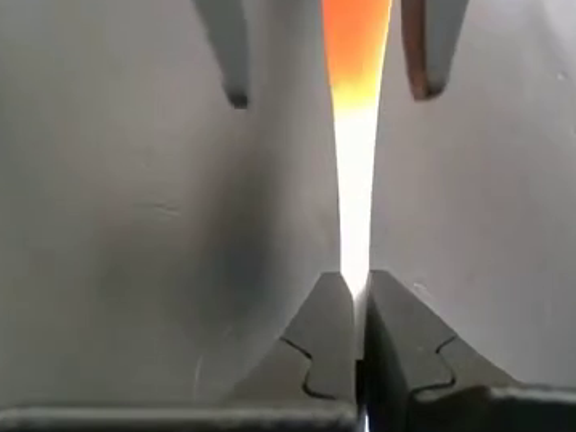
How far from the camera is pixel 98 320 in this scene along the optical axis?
0.17 metres

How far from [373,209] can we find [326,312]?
0.419 ft

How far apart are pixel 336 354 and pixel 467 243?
0.481 ft

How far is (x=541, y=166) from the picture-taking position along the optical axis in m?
0.23

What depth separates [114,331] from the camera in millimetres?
174

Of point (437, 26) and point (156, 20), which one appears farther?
point (156, 20)

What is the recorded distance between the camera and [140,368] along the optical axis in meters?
0.17

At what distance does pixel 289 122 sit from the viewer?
8.94 inches

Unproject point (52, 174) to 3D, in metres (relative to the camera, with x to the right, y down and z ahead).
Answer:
(-0.092, -0.016, 0.202)

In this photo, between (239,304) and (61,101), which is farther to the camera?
(61,101)

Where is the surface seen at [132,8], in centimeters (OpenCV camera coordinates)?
(-7.6, -10.2, 25.4)

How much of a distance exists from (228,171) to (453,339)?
0.484ft

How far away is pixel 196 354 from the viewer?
173 millimetres

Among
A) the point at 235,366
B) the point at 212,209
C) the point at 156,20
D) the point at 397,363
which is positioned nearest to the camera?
the point at 397,363

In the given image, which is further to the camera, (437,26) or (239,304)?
(239,304)

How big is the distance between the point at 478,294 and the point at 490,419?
16.0cm

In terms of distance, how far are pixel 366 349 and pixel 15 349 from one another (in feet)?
0.42

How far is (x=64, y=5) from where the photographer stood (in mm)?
250

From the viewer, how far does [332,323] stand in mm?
82

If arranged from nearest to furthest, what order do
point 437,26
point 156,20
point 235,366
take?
1. point 437,26
2. point 235,366
3. point 156,20

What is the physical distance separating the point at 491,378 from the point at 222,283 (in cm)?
13.1

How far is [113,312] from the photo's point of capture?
0.18 m

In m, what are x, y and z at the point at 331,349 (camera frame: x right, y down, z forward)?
(0.006, 0.019, 0.073)
